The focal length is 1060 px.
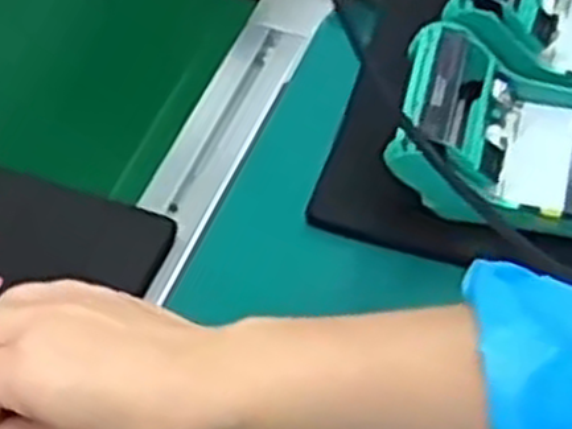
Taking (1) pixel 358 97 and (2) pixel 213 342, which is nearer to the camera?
(2) pixel 213 342

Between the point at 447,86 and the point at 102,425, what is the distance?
21.9 cm

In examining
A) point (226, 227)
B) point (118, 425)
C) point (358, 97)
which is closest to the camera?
point (118, 425)

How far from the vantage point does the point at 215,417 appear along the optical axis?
0.42 meters

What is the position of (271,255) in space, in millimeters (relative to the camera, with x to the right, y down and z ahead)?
(-7, 21, 550)

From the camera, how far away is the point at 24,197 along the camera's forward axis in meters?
0.55

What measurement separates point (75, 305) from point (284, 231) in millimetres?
142

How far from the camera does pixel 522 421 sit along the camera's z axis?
39.9 centimetres

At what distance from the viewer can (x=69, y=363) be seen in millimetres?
416

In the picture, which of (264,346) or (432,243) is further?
(432,243)

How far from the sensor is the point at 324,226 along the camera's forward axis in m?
0.54

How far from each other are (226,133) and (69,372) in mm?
272

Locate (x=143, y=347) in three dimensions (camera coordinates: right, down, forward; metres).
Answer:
(-0.057, 0.054, 0.424)

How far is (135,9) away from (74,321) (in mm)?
307

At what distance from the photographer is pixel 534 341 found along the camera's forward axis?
398mm

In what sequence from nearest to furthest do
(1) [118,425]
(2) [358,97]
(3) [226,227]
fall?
(1) [118,425], (2) [358,97], (3) [226,227]

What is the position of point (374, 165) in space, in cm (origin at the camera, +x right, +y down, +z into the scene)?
(4.3, -2.3, 51.6)

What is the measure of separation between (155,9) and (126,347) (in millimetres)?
317

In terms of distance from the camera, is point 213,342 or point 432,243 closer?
point 213,342

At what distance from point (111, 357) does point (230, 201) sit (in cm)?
15.3

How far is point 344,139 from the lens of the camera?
0.51 m

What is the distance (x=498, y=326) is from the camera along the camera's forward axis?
0.41 m

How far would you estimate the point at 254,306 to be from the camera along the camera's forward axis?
21.79 inches
